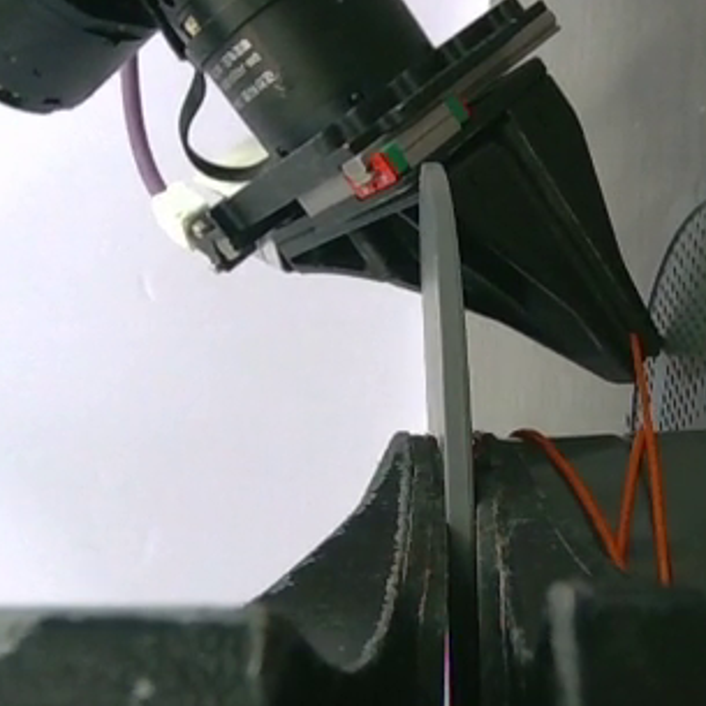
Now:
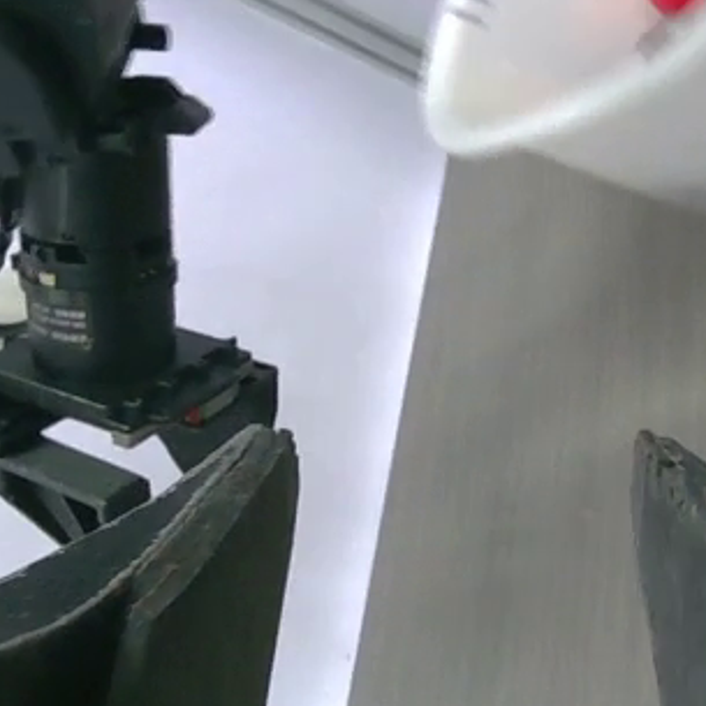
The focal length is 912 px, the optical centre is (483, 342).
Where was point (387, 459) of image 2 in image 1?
hidden
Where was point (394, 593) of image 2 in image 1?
hidden
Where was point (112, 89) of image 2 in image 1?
moved
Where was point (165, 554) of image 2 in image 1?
on the gripper
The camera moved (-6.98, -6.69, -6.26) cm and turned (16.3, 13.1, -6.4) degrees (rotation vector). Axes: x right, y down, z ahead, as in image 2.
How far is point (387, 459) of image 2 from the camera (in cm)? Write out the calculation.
Match in image 1: hidden, so can't triangulate
Depth ≈ 76.0 cm
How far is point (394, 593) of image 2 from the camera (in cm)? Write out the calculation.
Match in image 1: hidden, so can't triangulate
Depth ≈ 62.0 cm
